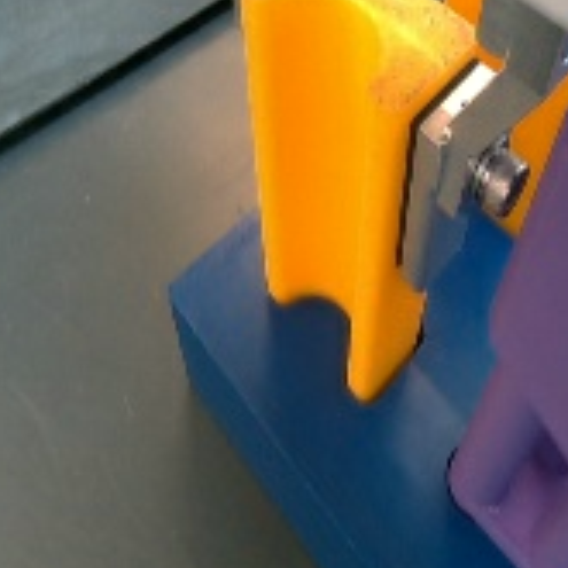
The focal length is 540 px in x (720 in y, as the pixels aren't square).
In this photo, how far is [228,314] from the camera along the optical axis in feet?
0.621

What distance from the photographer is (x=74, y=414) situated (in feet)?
0.755

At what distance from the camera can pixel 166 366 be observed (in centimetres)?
23.9

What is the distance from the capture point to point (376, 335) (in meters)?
0.162

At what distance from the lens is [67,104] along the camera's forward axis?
1.029 ft

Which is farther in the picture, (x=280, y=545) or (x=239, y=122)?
(x=239, y=122)

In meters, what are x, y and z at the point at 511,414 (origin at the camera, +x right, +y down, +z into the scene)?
(0.052, 0.022, 0.118)

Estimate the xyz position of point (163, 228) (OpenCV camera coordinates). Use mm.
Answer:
(-59, -21, 273)

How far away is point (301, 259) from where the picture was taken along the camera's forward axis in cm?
18.7

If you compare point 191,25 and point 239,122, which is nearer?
point 239,122

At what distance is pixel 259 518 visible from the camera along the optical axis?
0.683 feet

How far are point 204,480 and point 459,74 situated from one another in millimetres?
152

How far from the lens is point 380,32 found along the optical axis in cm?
12.6

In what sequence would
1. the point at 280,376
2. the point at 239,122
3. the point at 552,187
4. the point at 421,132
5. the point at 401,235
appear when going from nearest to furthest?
the point at 552,187
the point at 421,132
the point at 401,235
the point at 280,376
the point at 239,122

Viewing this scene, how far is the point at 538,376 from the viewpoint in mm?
99

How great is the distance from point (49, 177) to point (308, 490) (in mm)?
203

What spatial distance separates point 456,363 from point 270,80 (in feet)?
0.305

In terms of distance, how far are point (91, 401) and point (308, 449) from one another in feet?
0.361

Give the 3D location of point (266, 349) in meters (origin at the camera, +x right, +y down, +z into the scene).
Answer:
(-0.005, 0.017, 0.183)

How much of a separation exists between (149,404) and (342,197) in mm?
112

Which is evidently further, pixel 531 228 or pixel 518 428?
pixel 518 428

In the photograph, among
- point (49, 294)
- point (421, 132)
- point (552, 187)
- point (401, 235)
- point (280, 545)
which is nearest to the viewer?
point (552, 187)

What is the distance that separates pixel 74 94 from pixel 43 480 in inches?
6.65
